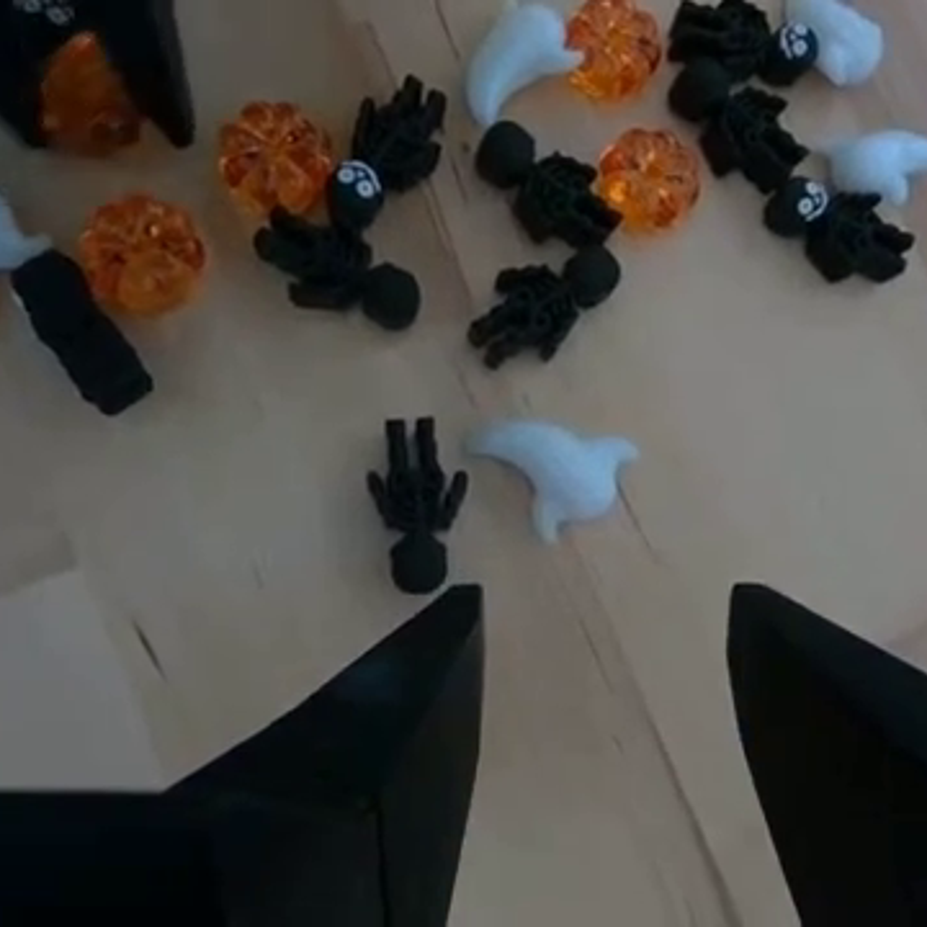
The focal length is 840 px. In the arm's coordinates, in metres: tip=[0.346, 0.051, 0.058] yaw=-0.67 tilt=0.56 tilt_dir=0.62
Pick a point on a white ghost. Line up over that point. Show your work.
White ghost: pixel (557, 475)
Going straight down, the gripper lands at: (517, 611)
Error right in the picture: about 0.006 m
Error up in the picture: about 0.028 m
Picture right, in the arm's axes = (cos(yaw), sin(yaw)) = (cos(-0.67), sin(-0.67)) = (0.784, -0.621)
Picture up, in the arm's axes = (-sin(yaw), cos(yaw)) = (0.621, 0.784)
Move = error right * picture right + error up * picture up = 0.006 * (0.784, -0.621) + 0.028 * (0.621, 0.784) = (0.022, 0.018) m
Goal = tip + move = (0.346, 0.051) + (0.022, 0.018) = (0.368, 0.069) m
Length of the move = sqrt(0.022^2 + 0.018^2) = 0.028 m
Lined up before moving (within 0.02 m)? 0.028 >= 0.02, so no
